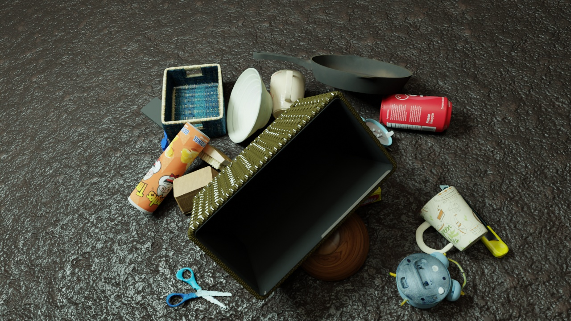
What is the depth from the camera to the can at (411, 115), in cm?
89.0
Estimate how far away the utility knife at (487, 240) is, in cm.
77.5
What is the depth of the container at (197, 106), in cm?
101.4
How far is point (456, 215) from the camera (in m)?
0.71
